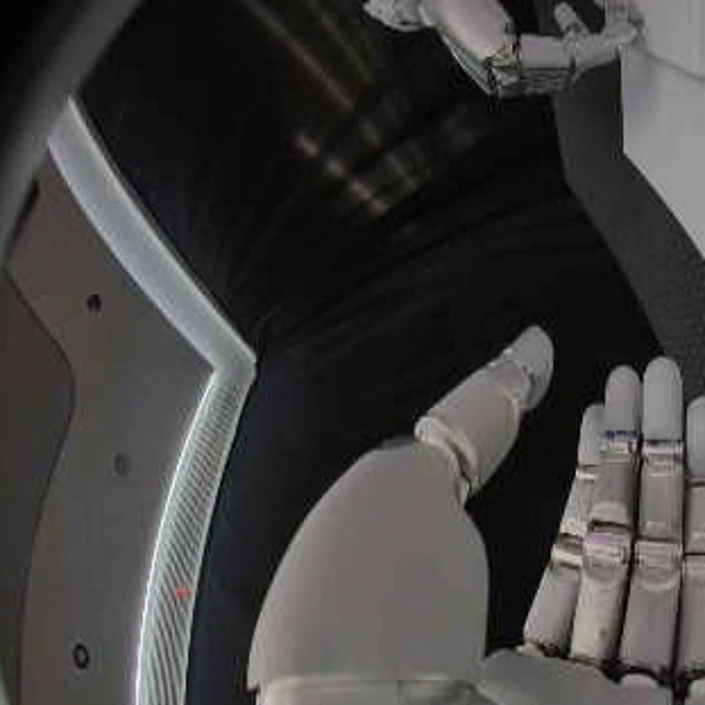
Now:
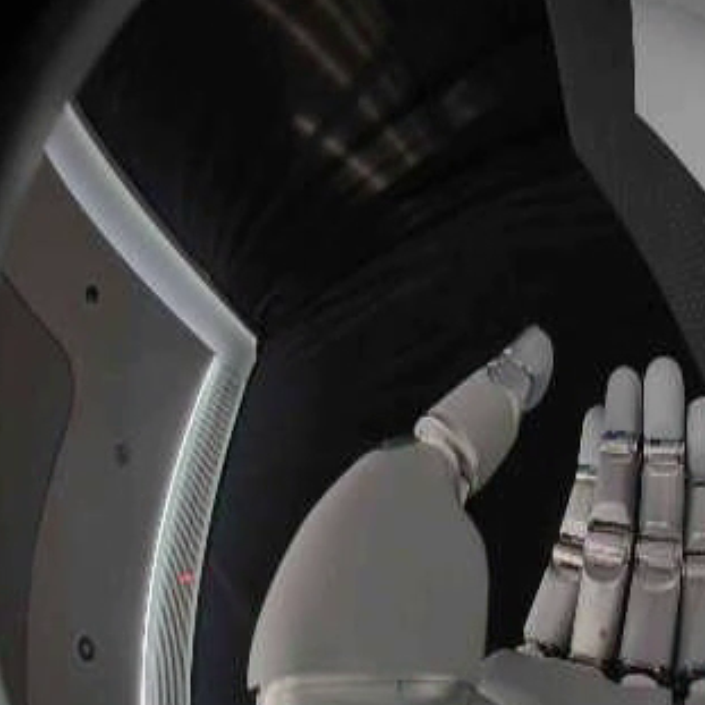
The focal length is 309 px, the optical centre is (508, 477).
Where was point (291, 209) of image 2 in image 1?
[292, 229]
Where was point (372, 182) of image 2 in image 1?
[373, 205]
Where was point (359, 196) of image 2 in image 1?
[360, 218]
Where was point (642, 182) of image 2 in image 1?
[628, 215]
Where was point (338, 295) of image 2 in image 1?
[338, 315]
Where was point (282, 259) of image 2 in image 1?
[282, 277]
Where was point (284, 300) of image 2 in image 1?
[284, 318]
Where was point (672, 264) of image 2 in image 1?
[655, 292]
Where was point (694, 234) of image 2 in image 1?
[675, 266]
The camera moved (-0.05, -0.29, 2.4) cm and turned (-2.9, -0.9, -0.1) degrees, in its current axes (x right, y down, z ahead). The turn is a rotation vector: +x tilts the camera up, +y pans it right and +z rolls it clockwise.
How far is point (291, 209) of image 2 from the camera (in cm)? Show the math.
In image 1: (292, 229)
Lens distortion: too large to triangulate
Estimated depth ≈ 100.0 cm
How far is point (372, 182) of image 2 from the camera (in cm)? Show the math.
In image 1: (373, 205)
Lens distortion: too large to triangulate
Estimated depth ≈ 101.0 cm
